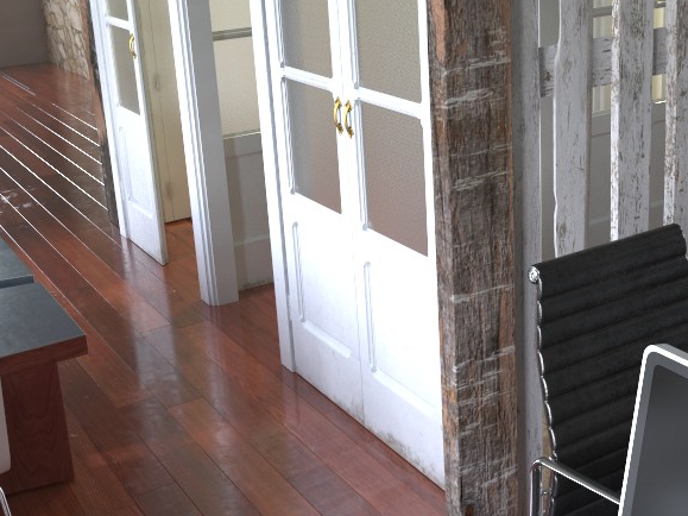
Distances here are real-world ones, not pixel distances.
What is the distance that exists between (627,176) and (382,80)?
2.59 feet

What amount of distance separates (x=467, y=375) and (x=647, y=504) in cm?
114

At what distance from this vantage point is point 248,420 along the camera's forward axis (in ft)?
12.2

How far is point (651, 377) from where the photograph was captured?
1.33 m

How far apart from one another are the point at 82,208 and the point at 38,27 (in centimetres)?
579

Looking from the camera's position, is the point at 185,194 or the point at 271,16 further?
the point at 185,194

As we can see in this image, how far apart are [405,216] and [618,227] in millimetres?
670

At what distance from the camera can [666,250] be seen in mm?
2278

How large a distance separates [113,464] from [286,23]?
5.10ft

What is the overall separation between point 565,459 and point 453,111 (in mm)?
766

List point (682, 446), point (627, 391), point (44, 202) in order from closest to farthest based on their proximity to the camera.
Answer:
point (682, 446) < point (627, 391) < point (44, 202)

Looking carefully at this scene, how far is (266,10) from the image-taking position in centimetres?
356

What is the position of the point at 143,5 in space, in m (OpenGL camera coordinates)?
(-1.04, 1.31, -5.44)

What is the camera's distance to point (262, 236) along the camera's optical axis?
4848 mm

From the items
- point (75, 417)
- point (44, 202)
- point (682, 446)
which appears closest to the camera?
point (682, 446)

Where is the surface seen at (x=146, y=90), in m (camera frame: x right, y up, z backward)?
(-0.92, 0.79, -4.96)

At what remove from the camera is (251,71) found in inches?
181

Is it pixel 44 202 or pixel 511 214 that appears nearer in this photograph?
pixel 511 214

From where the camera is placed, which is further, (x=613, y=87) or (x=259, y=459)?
(x=259, y=459)

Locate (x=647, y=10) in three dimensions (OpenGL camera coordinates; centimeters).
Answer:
(74, 61, -251)

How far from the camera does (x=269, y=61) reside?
3636mm

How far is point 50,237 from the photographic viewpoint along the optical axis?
577 cm

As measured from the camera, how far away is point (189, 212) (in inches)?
232
